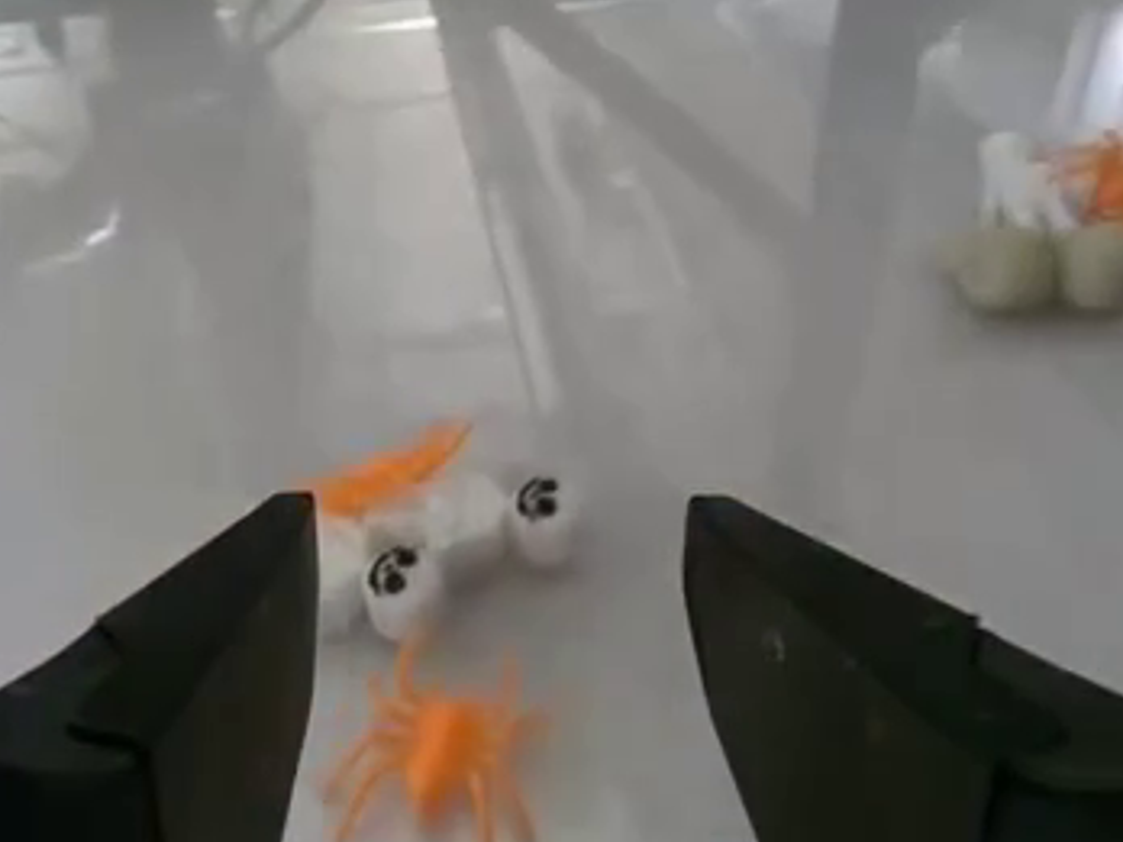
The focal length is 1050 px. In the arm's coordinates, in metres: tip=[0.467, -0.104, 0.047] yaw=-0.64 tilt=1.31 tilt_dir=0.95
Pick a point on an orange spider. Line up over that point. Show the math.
Orange spider: at (1105, 172)
Spot straight below the gripper: (514, 794)
Offset right in the image ~ 0.130 m
Offset up in the image ~ 0.117 m
Image right, in the arm's axes = (cos(yaw), sin(yaw)) = (cos(-0.64), sin(-0.64)) = (0.802, -0.597)
Image up, in the arm's axes = (-sin(yaw), cos(yaw)) = (0.597, 0.802)
Move = offset right * image right + offset up * image up = 0.130 * (0.802, -0.597) + 0.117 * (0.597, 0.802) = (0.174, 0.016) m
Goal = tip + move = (0.467, -0.104) + (0.174, 0.016) = (0.641, -0.088) m
Length of the move = sqrt(0.174**2 + 0.016**2) = 0.175 m
Lined up before the move (within 0.02 m)? 0.175 >= 0.02, so no
